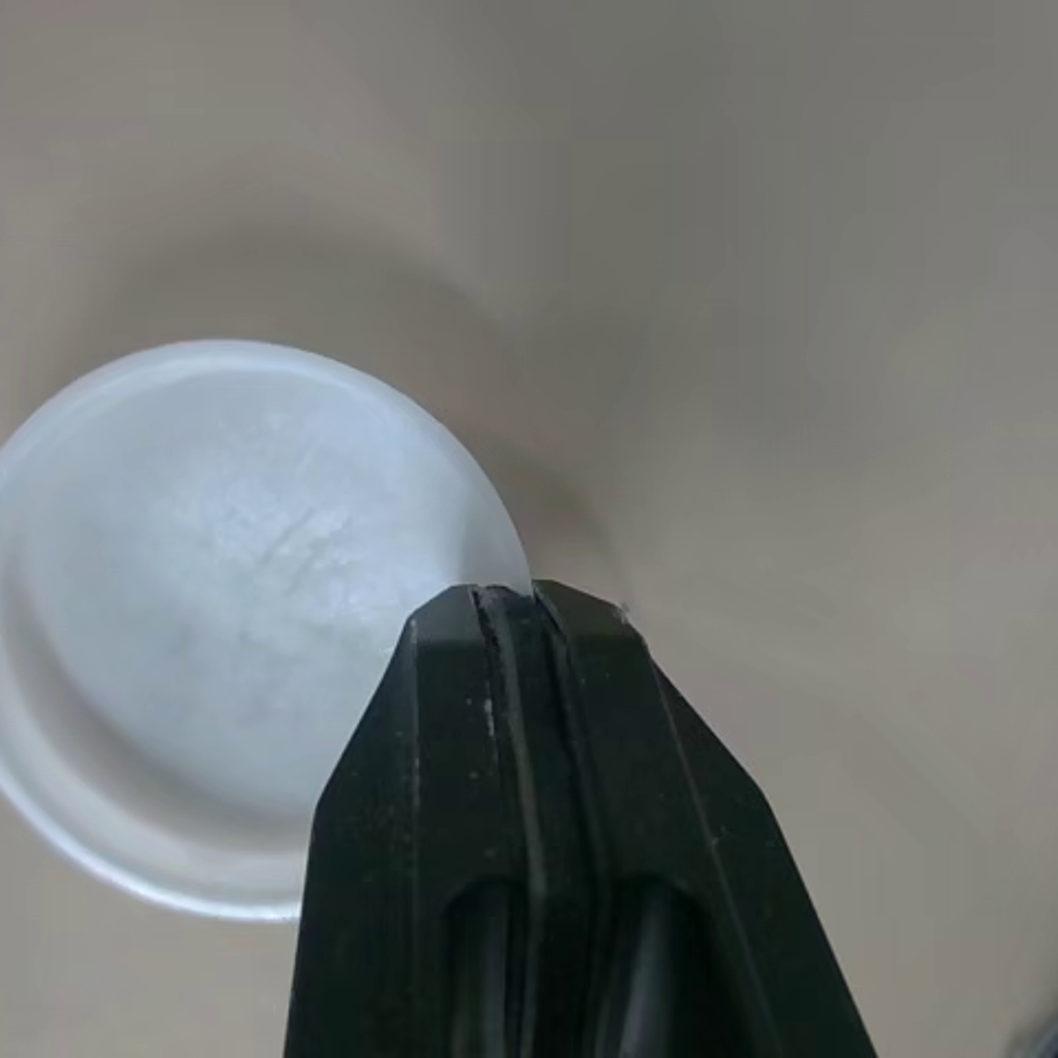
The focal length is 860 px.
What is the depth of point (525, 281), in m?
0.10
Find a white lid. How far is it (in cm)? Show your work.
Pixel: (199, 596)
Opposite edges: (40, 832), (367, 375)
Apparent size = sqrt((367 - 40)^2 + (832 - 375)^2) = 562 px
Real size: about 6.6 cm
Depth = focal length * real size / apparent size = 860 * 6.6 / 562 = 10.1 cm
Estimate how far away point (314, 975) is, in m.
0.05
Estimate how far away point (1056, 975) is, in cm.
11.3
